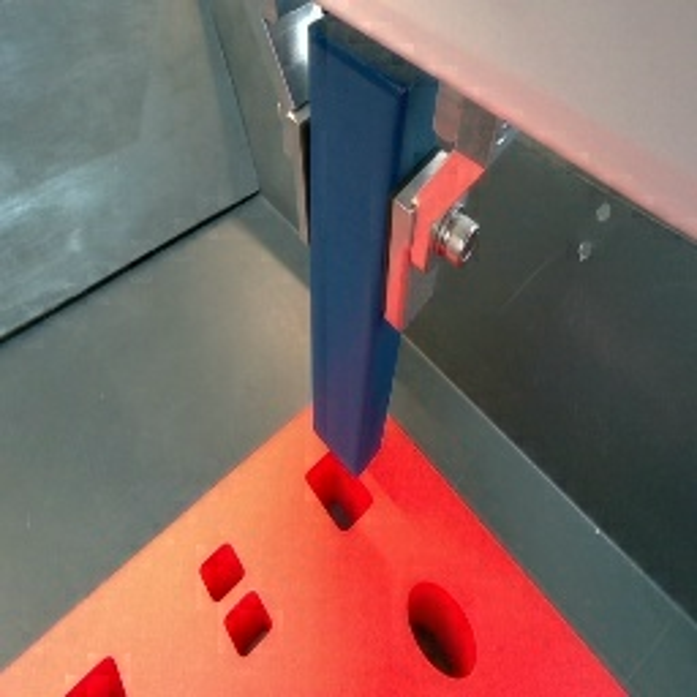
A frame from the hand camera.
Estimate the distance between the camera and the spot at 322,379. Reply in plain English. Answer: The spot at 322,379 lies at roughly 0.189 metres from the camera.
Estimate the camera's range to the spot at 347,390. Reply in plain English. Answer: The photo places the spot at 347,390 at a depth of 0.179 metres.
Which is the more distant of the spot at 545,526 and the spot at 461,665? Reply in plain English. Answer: Between the spot at 545,526 and the spot at 461,665, the more distant from the lens is the spot at 545,526.
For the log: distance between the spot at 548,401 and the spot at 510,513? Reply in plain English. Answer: The vector from the spot at 548,401 to the spot at 510,513 has a length of 0.063 metres.
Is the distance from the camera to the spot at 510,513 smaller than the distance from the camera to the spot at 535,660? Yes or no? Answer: no
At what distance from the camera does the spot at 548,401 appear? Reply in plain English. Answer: From where the picture was taken, the spot at 548,401 is about 0.289 metres away.
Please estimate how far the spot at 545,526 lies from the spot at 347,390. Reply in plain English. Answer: The 3D distance between the spot at 545,526 and the spot at 347,390 comes to 0.185 metres.
